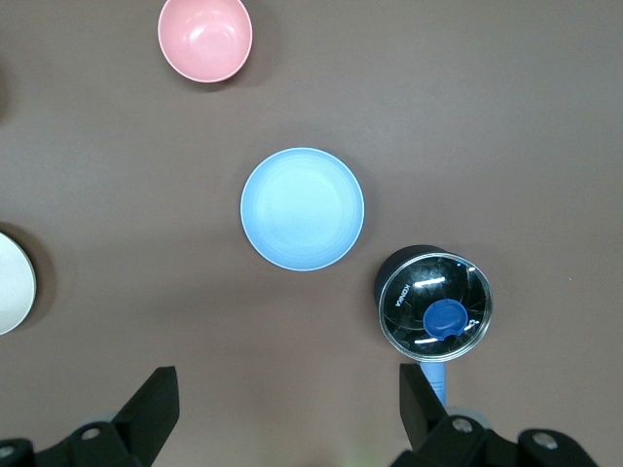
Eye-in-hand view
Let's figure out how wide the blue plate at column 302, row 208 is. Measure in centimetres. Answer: 20.0 cm.
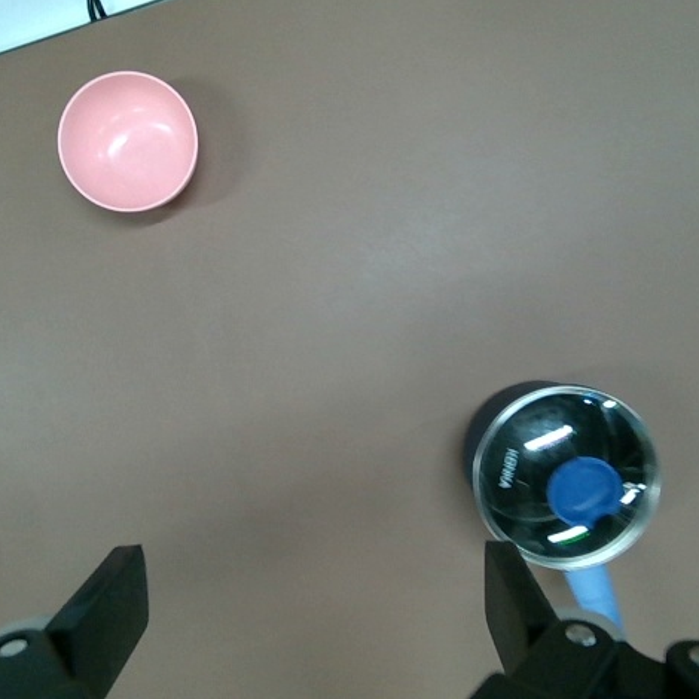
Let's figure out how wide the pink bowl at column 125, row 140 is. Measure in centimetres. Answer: 13.7 cm.
